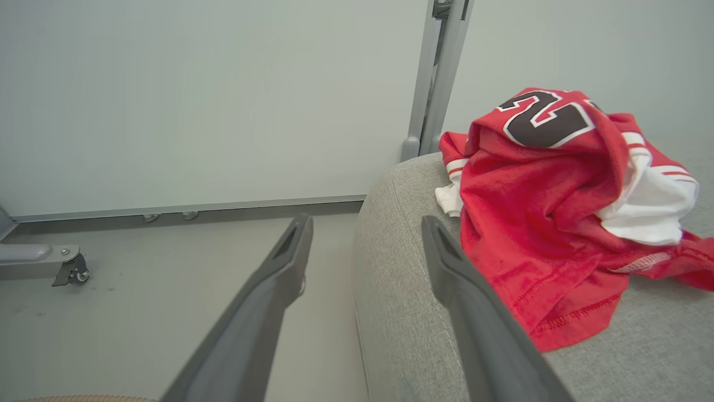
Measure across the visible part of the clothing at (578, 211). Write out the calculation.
Real span ≈ 16.6 cm
Endpoints: (531, 88), (615, 307)
Span in pixels = √((615 - 531)² + (307 - 88)²) = 235 px
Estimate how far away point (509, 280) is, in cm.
17.8
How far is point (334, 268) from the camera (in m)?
0.616
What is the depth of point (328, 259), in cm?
63.3
